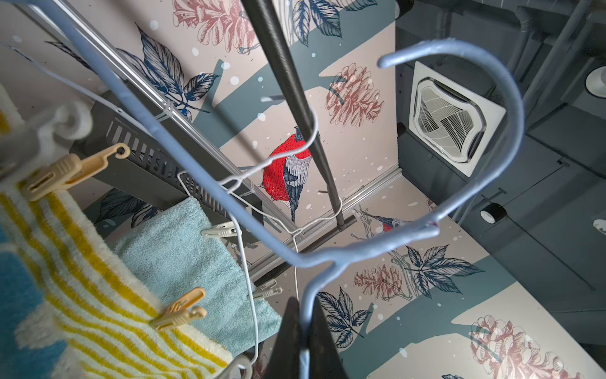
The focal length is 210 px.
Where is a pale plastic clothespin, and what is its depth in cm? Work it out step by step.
Pixel: (224, 231)
Edge pixels: (203, 236), (235, 228)
Span in the image = sqrt((235 - 203)^2 + (236 - 228)^2) = 33 px
Real span ≈ 5.7 cm
Distance = focal length * real span / span in the image = 210 * 5.7 / 33 = 36.3 cm
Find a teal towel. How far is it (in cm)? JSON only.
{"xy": [177, 261], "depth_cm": 36.7}
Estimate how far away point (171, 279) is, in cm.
37.6
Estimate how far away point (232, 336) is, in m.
0.419
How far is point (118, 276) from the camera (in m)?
0.188
